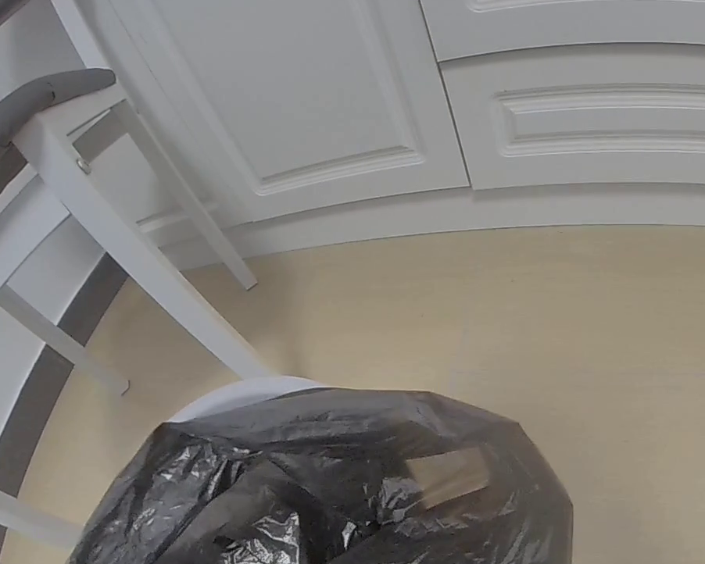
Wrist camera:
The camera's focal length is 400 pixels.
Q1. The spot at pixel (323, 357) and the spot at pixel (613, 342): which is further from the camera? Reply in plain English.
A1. I'd go with the spot at pixel (323, 357).

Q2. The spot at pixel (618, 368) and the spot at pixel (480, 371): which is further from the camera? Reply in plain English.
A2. I'd go with the spot at pixel (480, 371).

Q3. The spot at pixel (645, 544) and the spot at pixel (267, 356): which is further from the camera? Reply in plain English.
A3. I'd go with the spot at pixel (267, 356).

